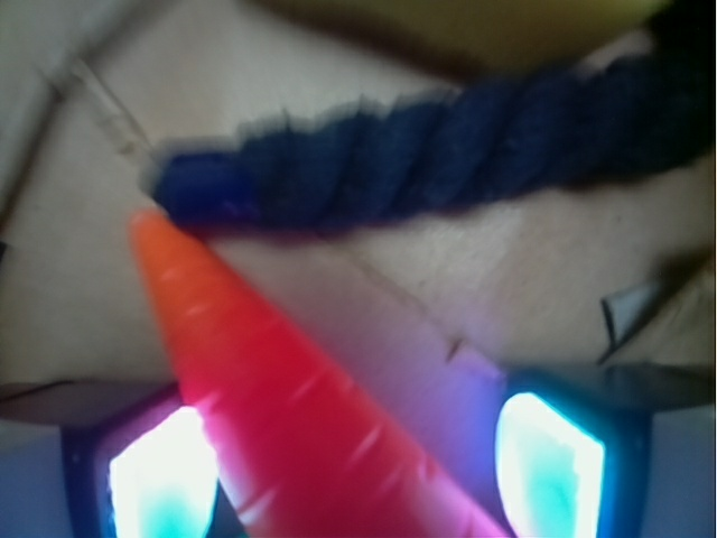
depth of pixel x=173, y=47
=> Approx. 7.8 centimetres.
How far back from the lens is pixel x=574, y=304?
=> Approx. 7.9 centimetres.
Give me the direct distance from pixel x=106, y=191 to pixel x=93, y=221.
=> Approx. 0.7 centimetres.
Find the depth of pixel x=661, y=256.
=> Approx. 8.0 centimetres.
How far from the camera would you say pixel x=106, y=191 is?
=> Approx. 7.7 centimetres.
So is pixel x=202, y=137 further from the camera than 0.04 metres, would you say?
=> Yes.
